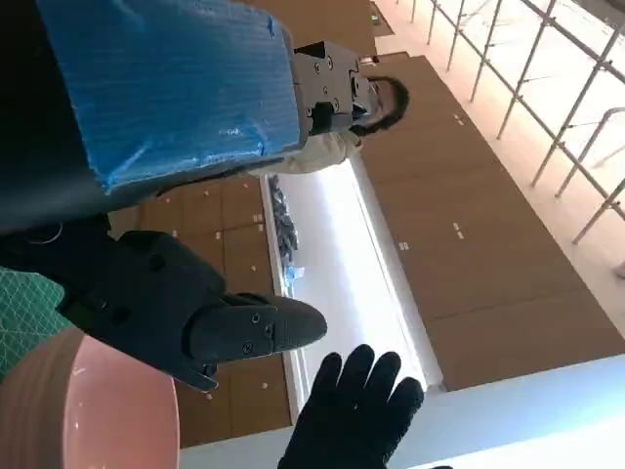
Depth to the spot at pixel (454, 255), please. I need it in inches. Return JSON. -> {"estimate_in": 83.2}
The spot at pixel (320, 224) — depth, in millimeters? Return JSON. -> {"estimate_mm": 2534}
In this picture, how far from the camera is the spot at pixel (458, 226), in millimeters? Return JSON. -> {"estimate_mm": 2220}
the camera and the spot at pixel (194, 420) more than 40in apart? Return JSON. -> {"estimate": true}
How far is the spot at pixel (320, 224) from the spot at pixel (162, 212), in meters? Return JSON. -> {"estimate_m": 1.028}
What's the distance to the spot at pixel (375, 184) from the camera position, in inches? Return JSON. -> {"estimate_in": 98.0}
